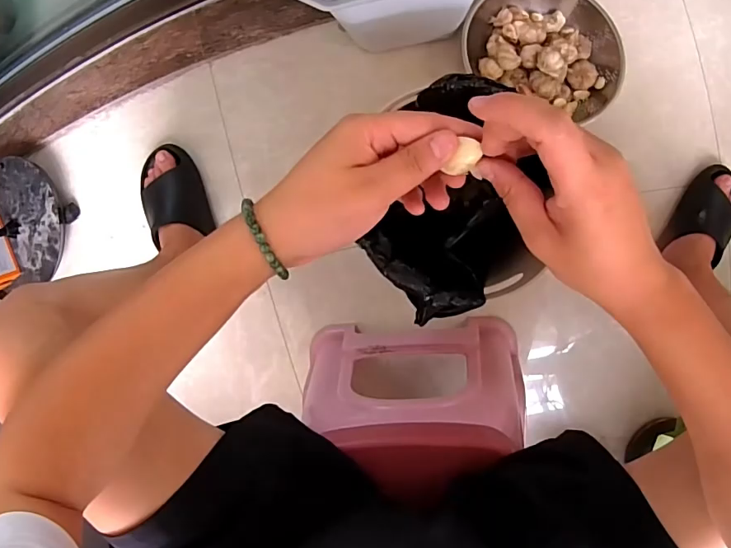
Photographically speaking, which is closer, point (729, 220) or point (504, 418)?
point (504, 418)

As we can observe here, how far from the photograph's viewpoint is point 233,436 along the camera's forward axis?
466 millimetres

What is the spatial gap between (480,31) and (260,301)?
1.850 feet

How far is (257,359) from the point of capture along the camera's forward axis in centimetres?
86.1

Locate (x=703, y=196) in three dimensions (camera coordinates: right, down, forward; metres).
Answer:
(0.532, -0.146, 0.673)

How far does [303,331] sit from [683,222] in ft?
2.15

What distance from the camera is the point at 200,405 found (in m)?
0.90

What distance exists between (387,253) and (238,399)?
513mm

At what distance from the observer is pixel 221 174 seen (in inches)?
31.69

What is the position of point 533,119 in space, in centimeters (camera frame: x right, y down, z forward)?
(7.3, -7.1, 21.1)

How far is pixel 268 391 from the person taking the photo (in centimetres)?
87.0

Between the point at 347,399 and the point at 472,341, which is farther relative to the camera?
the point at 472,341

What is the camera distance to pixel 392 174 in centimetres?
27.4

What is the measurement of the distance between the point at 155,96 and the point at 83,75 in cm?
16.3

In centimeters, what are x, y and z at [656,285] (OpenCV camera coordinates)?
(16.3, 0.1, 25.2)

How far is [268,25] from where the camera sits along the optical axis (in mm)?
736

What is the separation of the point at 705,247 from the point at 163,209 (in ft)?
2.73

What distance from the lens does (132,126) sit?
0.80 m

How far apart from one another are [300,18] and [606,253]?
67.6 centimetres

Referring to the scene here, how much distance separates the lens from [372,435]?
1.769 ft
